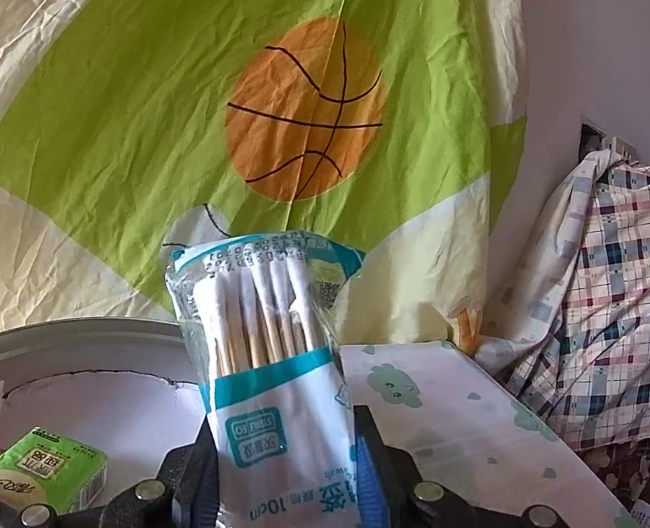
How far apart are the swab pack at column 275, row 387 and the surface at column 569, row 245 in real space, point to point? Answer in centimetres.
42 centimetres
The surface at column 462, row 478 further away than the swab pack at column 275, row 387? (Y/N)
Y
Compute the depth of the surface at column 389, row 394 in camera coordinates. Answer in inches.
12 inches
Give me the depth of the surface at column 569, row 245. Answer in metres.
0.39 metres
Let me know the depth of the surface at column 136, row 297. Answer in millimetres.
315 millimetres
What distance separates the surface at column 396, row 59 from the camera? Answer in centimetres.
31 centimetres
